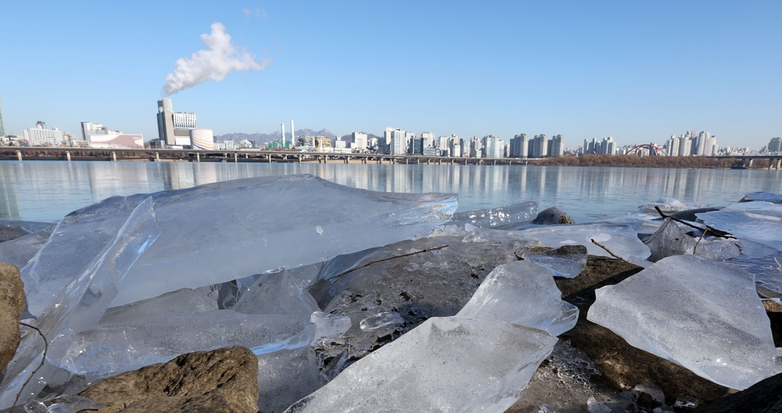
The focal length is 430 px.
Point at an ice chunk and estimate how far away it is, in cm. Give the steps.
Position in the image: (235, 231)
Opposite edges: (23, 272), (454, 200)
Size in the image = √((454 − 23)² + (272 − 200)²) = 437 px
True size ≈ 88.3 cm
Distance from the camera = focal length × true size ÷ size in the image = 430 × 88.3 ÷ 437 = 86.9 cm
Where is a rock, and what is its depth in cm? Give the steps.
Position in the image: (618, 350)
Opposite edges: (566, 280), (701, 404)
Size in the image = √((701 − 566)² + (404 − 280)²) = 183 px
True size ≈ 24.7 cm
Distance from the camera = focal length × true size ÷ size in the image = 430 × 24.7 ÷ 183 = 58.0 cm
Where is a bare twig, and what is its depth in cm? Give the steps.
Position in the image: (381, 260)
Opposite edges: (307, 287), (445, 245)
Size in the image = √((445 − 307)² + (287 − 245)²) = 144 px
True size ≈ 30.6 cm
Distance from the camera = focal length × true size ÷ size in the image = 430 × 30.6 ÷ 144 = 91.4 cm
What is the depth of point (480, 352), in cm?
53.6
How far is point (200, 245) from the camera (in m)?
0.80
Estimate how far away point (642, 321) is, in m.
0.58
